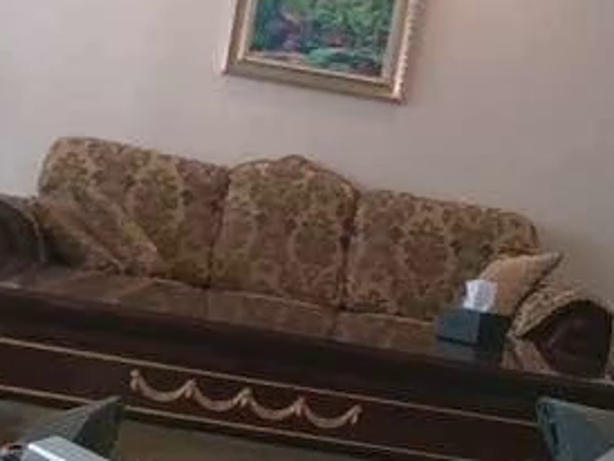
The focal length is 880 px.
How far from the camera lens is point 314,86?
3.811 meters

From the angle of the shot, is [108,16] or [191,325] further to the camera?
[108,16]

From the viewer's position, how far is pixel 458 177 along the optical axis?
3837mm

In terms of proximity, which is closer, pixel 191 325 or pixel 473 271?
pixel 191 325

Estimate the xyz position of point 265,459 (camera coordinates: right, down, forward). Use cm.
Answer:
(-12.6, 69.5, 266.7)

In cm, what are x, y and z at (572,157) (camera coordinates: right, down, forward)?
(116.4, -32.2, 386.1)

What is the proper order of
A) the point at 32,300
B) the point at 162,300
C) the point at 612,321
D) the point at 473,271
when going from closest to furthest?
the point at 32,300 → the point at 162,300 → the point at 612,321 → the point at 473,271

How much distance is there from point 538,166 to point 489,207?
28.2 centimetres

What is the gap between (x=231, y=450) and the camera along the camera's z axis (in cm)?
257.2

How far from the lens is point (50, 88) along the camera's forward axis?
375.3cm

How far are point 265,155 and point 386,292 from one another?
82.7cm

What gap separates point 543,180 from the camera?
151.72 inches

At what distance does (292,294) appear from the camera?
3.373 m

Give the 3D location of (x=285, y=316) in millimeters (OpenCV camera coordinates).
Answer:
(-49, 194, 1989)

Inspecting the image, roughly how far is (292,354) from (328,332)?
13.4cm

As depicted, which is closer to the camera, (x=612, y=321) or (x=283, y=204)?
(x=612, y=321)

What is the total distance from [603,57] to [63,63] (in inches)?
93.21

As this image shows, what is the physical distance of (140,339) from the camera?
168.2 cm

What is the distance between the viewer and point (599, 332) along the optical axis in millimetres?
2918

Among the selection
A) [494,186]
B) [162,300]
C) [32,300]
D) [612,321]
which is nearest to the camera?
[32,300]

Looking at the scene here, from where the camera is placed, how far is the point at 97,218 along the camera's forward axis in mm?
3025

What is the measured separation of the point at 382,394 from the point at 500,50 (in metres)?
2.520

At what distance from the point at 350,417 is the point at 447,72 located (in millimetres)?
2438
